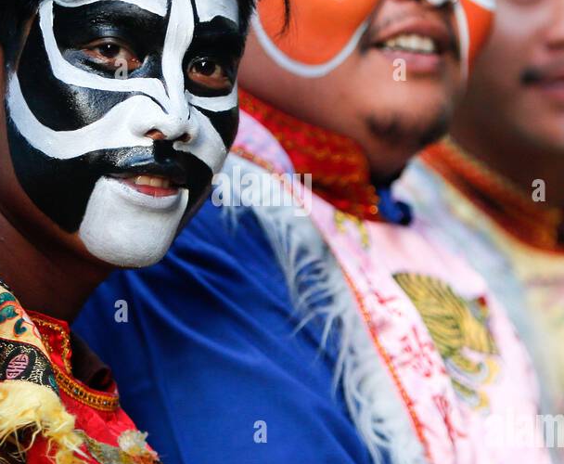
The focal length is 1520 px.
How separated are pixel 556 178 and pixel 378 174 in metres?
0.82

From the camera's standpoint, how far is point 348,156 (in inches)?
107

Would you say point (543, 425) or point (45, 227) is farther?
point (543, 425)

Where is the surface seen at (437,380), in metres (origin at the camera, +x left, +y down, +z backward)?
(-0.27, 0.25, -2.62)

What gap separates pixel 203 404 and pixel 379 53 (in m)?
0.73

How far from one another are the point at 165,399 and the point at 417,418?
1.45 feet

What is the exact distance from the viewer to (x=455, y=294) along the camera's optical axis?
9.41 feet

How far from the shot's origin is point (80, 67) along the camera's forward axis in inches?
83.1

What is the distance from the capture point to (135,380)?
2.43m

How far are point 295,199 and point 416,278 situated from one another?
11.9 inches

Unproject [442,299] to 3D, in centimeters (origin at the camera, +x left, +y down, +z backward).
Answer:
(-30, 12, -282)

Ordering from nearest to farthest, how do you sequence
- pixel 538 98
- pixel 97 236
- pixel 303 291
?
pixel 97 236 < pixel 303 291 < pixel 538 98

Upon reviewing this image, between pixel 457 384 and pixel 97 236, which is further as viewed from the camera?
pixel 457 384

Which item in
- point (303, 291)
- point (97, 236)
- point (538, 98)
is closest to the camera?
point (97, 236)

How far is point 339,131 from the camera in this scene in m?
2.72

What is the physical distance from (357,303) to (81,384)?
1.95 ft

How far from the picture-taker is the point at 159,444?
238cm

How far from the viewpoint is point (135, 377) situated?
243cm

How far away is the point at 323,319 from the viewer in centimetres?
258

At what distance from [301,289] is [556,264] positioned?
1086 millimetres

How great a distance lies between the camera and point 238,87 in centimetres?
278

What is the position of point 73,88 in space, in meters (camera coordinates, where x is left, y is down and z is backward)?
(0.29, -0.20, -2.10)
